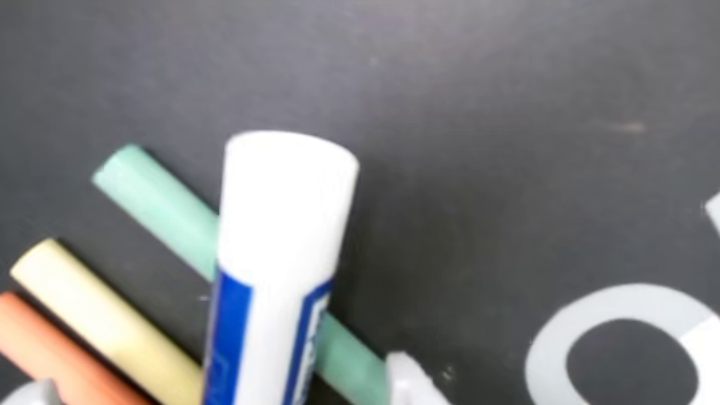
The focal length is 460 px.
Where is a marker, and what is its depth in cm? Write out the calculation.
Location: (275, 259)
Edges: (213, 299), (325, 309)
Size in the image = sqrt((325 - 213)**2 + (309 - 299)**2) = 112 px
Actual size ~ 1.6 cm
Distance = focal length * actual size / size in the image = 460 * 1.6 / 112 = 6.6 cm
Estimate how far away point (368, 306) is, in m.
0.093
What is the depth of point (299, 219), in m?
0.061
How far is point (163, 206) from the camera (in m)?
0.083
